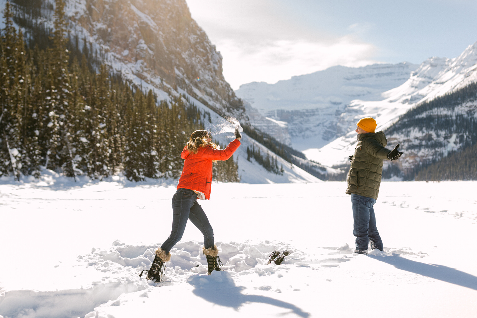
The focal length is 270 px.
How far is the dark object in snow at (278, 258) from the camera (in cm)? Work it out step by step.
Edges: (266, 264), (289, 252)
True span ≈ 42.5 cm
Span in the image = √((289 - 266)² + (264 - 252)²) = 26 px
Distance = focal length · true span / span in the image = 270 · 42.5 / 26 = 441.3 cm
